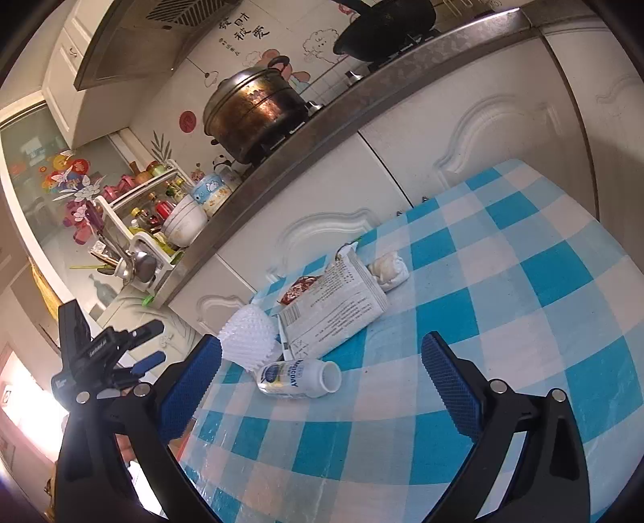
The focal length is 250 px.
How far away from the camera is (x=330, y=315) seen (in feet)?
0.894

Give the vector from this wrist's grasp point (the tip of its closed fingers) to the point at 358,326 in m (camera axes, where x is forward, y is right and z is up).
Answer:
(0.121, 0.035, -0.026)

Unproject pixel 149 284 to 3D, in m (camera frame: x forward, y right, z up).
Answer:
(0.680, -0.581, -0.058)

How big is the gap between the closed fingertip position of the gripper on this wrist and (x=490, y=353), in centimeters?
12.6

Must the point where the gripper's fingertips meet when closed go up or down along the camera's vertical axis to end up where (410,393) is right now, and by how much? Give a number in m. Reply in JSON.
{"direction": "down", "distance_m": 0.063}

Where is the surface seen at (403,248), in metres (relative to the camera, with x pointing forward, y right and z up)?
(0.324, 0.109, 0.026)

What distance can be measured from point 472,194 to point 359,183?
0.606 ft

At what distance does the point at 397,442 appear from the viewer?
14.2 cm

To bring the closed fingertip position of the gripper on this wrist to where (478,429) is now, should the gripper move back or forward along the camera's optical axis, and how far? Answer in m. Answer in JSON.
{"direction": "back", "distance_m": 0.076}

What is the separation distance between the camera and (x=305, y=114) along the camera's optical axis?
56.3cm

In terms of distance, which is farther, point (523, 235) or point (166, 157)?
point (166, 157)

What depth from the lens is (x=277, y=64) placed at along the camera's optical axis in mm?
459

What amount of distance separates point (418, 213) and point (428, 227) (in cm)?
5.8

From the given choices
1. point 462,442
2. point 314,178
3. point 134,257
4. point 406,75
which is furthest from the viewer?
point 134,257

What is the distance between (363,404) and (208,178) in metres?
0.719

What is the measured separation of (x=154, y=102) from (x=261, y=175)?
1.029 meters

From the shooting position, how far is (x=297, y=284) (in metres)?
0.423

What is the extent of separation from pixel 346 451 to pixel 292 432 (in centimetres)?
7.3

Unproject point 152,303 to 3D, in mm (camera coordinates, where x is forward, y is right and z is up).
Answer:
(734, -617, -131)

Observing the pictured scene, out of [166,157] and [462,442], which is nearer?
[462,442]

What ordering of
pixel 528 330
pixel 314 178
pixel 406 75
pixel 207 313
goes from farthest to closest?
pixel 207 313, pixel 314 178, pixel 406 75, pixel 528 330

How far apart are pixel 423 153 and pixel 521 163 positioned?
6.39 inches

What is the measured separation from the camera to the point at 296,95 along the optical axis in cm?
53.5

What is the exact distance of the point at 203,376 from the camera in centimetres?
8.7

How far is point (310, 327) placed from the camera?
282 millimetres

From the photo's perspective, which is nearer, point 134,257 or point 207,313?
point 134,257

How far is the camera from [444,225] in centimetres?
29.5
